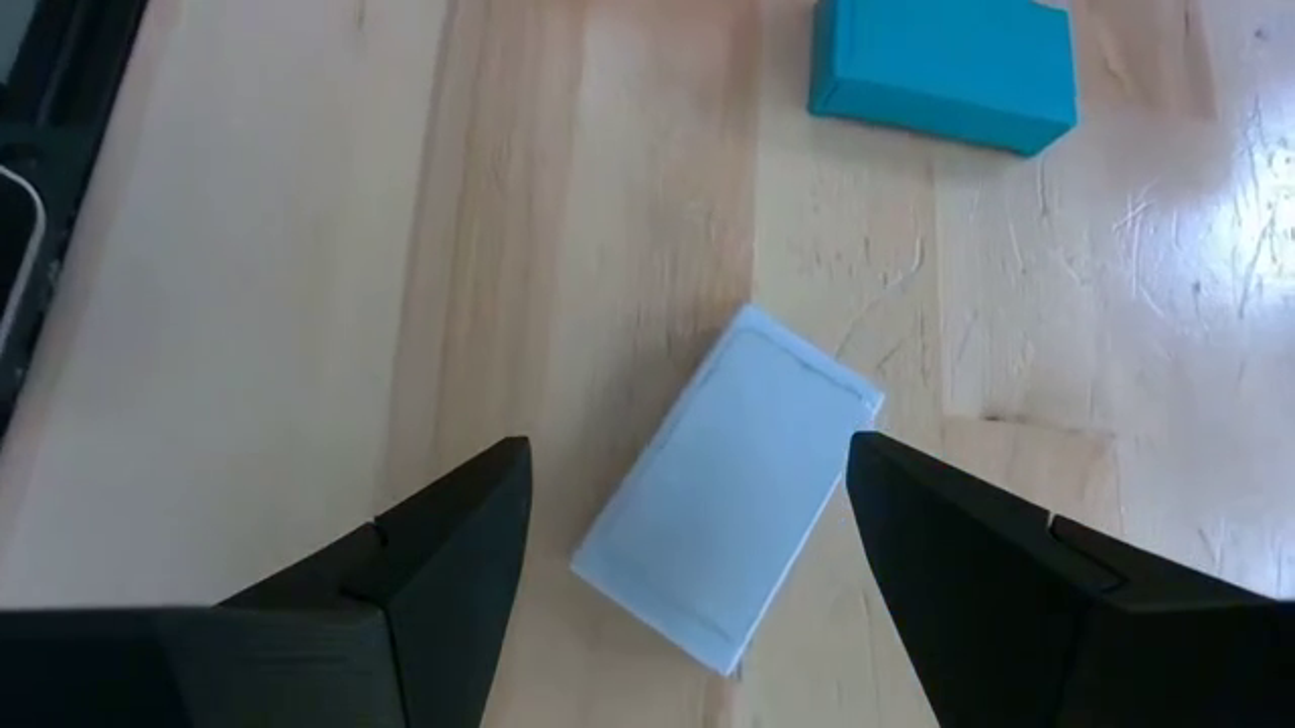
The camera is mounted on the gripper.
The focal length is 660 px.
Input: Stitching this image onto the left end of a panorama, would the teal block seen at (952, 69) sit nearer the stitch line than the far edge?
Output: yes
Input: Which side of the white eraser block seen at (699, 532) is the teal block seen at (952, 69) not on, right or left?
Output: left
